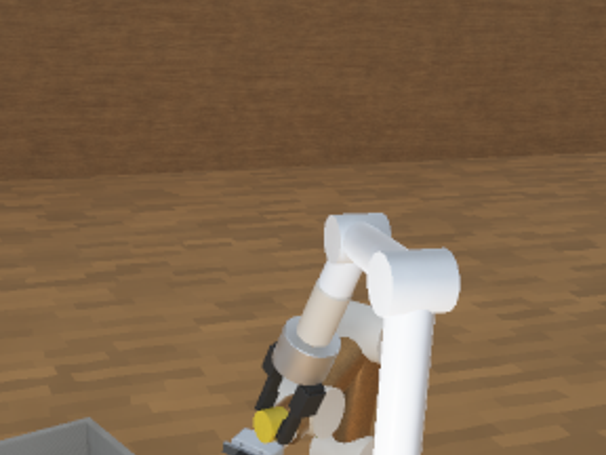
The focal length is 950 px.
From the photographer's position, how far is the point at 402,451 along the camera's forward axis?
0.810m

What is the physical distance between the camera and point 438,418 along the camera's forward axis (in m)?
1.863

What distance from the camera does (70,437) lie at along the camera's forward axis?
1399 millimetres

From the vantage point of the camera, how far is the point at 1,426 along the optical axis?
5.700 ft

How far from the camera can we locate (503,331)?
2.349 metres
